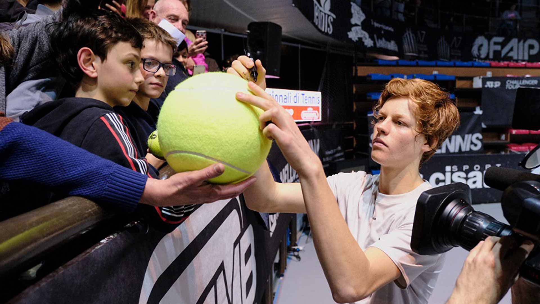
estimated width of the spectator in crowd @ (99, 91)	33 centimetres.
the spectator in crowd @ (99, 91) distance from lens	136 centimetres.
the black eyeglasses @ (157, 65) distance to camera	168 centimetres.
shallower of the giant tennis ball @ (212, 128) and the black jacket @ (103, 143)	The giant tennis ball.
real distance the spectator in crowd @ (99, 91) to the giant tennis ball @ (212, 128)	57 centimetres.
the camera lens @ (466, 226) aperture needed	9 centimetres.
